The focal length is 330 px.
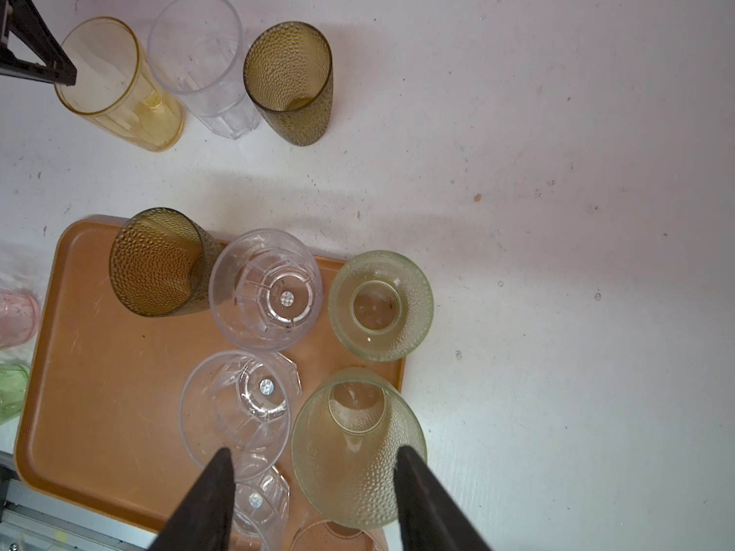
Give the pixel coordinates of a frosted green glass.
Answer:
[359,443]

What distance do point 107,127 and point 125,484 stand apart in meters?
0.327

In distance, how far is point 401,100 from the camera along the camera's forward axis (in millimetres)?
338

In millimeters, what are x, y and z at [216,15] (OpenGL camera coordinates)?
(-130, 208, -264)

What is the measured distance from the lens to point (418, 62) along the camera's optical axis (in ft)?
1.120

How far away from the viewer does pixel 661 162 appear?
0.334 meters

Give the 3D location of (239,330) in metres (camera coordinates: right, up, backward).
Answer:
(-0.101, -0.040, -0.243)

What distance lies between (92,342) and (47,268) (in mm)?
102

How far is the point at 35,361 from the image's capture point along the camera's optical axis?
11.59 inches

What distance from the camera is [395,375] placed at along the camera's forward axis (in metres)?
0.308

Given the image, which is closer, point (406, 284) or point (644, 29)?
point (406, 284)

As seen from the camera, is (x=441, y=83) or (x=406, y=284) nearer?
(x=406, y=284)

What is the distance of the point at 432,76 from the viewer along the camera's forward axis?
34.0 centimetres

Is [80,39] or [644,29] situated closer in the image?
[80,39]

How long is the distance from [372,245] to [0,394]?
1.318 ft

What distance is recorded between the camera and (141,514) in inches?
11.37

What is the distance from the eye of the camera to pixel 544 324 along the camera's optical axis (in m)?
0.319

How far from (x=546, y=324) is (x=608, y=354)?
5.2 centimetres
